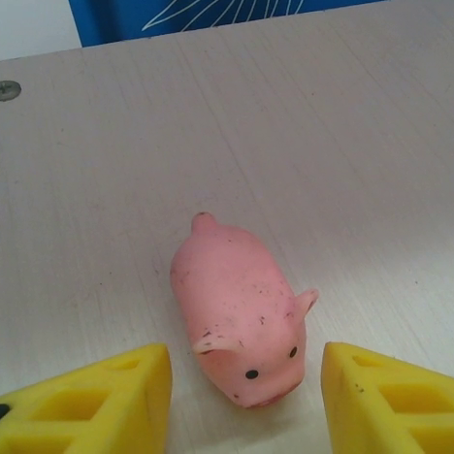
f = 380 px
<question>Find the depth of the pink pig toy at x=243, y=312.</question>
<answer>8.7 centimeters</answer>
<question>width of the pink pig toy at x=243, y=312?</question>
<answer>2.9 centimeters</answer>
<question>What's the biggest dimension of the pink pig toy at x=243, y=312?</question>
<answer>4.3 centimeters</answer>
